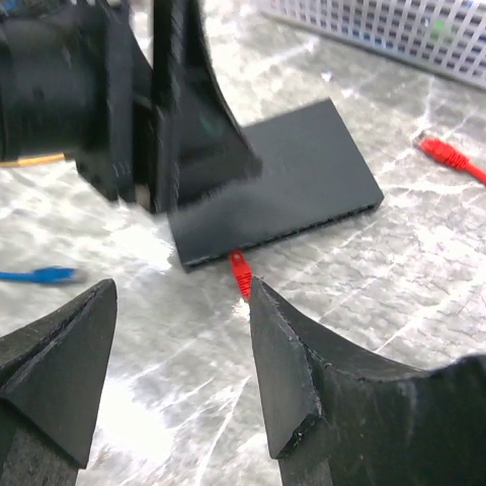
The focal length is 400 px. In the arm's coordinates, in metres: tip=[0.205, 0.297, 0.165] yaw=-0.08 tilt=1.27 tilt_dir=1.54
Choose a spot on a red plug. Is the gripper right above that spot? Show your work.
Red plug: pixel (242, 270)
Going straight down, the gripper lands at: (227, 347)
Gap right in the picture ~ 0.014 m
Gap up in the picture ~ 0.052 m
Picture right, in the arm's axes = (cos(yaw), sin(yaw)) = (cos(-0.08), sin(-0.08)) = (0.997, -0.080)
Picture up, in the arm's axes = (-sin(yaw), cos(yaw)) = (0.080, 0.997)
Move = gap right * picture right + gap up * picture up = 0.014 * (0.997, -0.080) + 0.052 * (0.080, 0.997) = (0.018, 0.051) m
New position = tip + move = (0.205, 0.297) + (0.018, 0.051) = (0.223, 0.348) m
Length of the move = sqrt(0.018**2 + 0.051**2) = 0.054 m
Lined up (within 0.02 m)? 0.054 >= 0.02, so no
